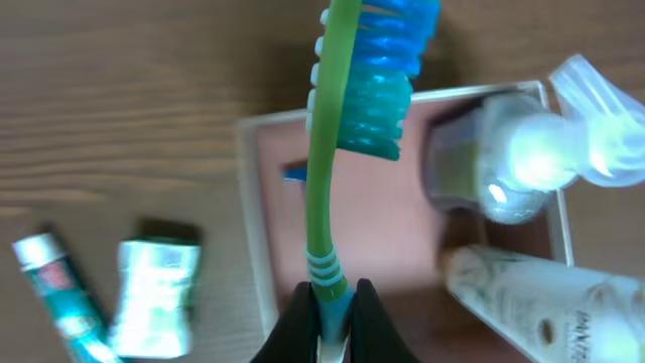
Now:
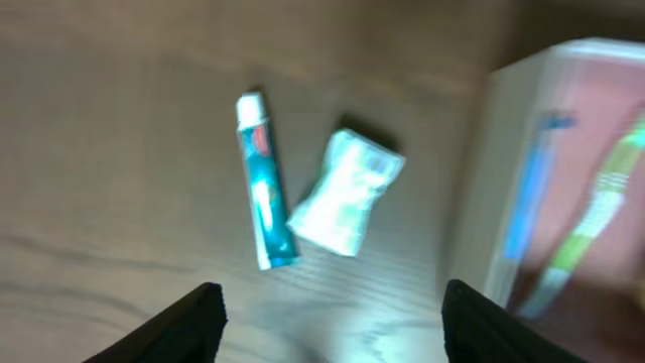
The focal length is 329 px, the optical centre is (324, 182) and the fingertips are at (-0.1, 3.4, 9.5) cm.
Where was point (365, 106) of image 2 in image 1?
[156, 207]
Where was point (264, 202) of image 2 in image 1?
[78, 333]
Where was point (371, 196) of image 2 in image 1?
[177, 291]
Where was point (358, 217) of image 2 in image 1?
[172, 315]
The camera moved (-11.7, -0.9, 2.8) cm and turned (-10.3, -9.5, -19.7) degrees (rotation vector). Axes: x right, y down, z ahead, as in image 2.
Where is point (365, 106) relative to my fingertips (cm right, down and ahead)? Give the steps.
Match in image 1: (156, 207)
Lens distortion: small
Without the rotation = (156, 207) rotated by (10.3, 9.5, 19.7) degrees = (228, 103)
Shift in x = 228 - 365 = -137 px
Pixels from centre = 228 - 324 = -96 px
Depth = (focal length * move right - pixels from centre * move ahead) / shift = (329 * (-11.7) - (-96) * 2.8) / (-137) = (-3849.3 - (-268.8)) / (-137) = -3580.5 / (-137) = 26.1 cm
Right of the camera = (x - centre x) * depth / focal length = (365 - 324) * 26.1 / 329 = 3.3 cm
Down from the camera = (y - centre y) * depth / focal length = (106 - 182) * 26.1 / 329 = -6.0 cm
Offset = (right, down, depth) - fingertips = (3.3, -6.0, 26.1) - (-0.1, 3.4, 9.5) = (3.4, -9.4, 16.6) cm
If I closed now, would that point be between the fingertips? no
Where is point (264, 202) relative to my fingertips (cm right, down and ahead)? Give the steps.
Match in image 1: (78, 333)
Lens distortion: small
Without the rotation = (78, 333) rotated by (10.3, 9.5, 19.7) degrees = (140, 187)
Shift in x = 140 - 264 = -124 px
Pixels from centre = 140 - 324 = -184 px
Depth = (focal length * move right - pixels from centre * move ahead) / shift = (329 * (-11.7) - (-184) * 2.8) / (-124) = (-3849.3 - (-515.2)) / (-124) = -3334.1 / (-124) = 26.9 cm
Right of the camera = (x - centre x) * depth / focal length = (264 - 324) * 26.9 / 329 = -4.9 cm
Down from the camera = (y - centre y) * depth / focal length = (202 - 182) * 26.9 / 329 = 1.6 cm
Offset = (right, down, depth) - fingertips = (-4.9, 1.6, 26.9) - (-0.1, 3.4, 9.5) = (-4.8, -1.8, 17.4) cm
If I closed now, would that point be between the fingertips? no
